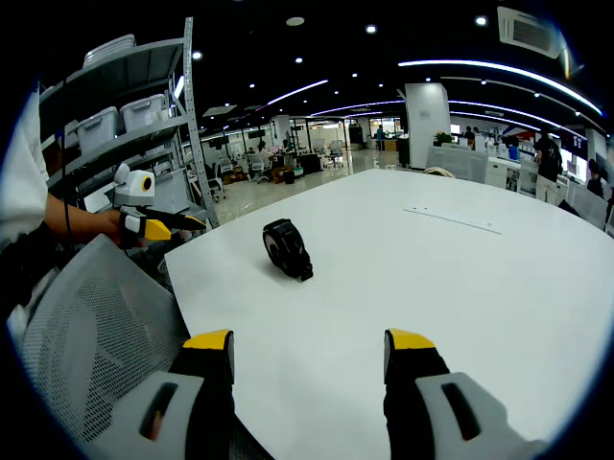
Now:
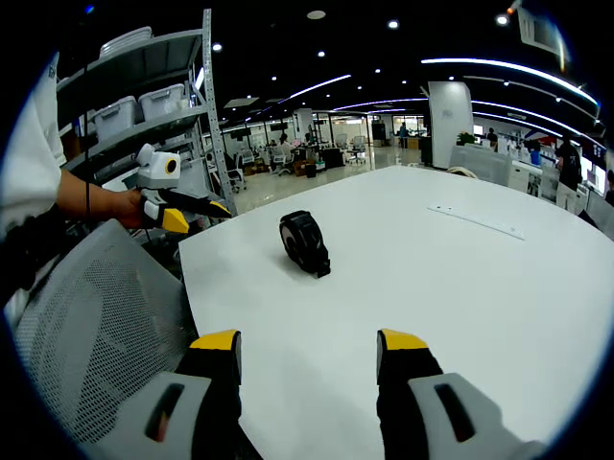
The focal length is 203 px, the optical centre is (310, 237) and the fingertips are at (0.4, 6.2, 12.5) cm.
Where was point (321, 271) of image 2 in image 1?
[304, 275]
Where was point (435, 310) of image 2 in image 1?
[418, 307]
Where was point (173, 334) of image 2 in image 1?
[167, 345]
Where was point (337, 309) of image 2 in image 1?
[322, 310]
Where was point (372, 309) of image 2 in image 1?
[357, 309]
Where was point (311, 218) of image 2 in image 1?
[292, 225]
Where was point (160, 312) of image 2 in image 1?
[153, 325]
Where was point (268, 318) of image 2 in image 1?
[257, 322]
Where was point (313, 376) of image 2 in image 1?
[305, 375]
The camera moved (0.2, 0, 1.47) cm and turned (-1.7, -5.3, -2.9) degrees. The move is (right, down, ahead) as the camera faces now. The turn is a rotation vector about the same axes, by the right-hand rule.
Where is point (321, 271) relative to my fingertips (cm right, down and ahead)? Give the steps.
Match in image 1: (304, 275)
Lens distortion: small
Corrected for the turn = (304, 275) rotated by (1.7, 5.3, 2.9) degrees = (321, 269)
Disparity in y = 269 − 271 = -2 px, too small to triangulate
Estimated depth ≈ 30.4 cm
Right of the camera = (x − centre x) × depth ÷ focal length = (321 − 310) × 30.4 ÷ 203 = 1.6 cm
Down from the camera = (y − centre y) × depth ÷ focal length = (271 − 237) × 30.4 ÷ 203 = 5.1 cm
From the fingertips = (right, down, depth) − fingertips = (1.6, 5.1, 30.4) − (0.4, 6.2, 12.5) = (1.2, -1.1, 17.9) cm
If I closed now, would that point be between the fingertips? no
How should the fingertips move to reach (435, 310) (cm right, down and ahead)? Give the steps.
Match in image 1: (418, 307)
Lens distortion: too large to triangulate
Estimated depth ≈ 20.6 cm
Right of the camera ≈ 15.5 cm
Down from the camera ≈ 9.2 cm
From the fingertips = (right, down, depth) − fingertips = (15.5, 9.2, 20.6) − (0.4, 6.2, 12.5) = (15.1, 3.0, 8.1) cm
If I closed now, would that point be between the fingertips? no
